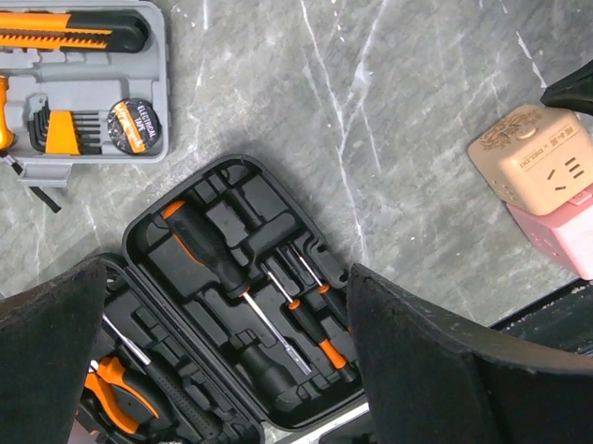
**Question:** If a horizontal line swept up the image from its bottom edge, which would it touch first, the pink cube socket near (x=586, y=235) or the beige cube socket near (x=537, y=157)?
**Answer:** The pink cube socket.

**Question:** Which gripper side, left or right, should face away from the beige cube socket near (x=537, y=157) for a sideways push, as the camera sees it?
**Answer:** Left.

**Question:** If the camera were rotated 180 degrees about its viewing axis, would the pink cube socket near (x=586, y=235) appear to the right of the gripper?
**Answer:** No.

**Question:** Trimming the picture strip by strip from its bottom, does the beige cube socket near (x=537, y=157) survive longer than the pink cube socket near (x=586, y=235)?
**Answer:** Yes.

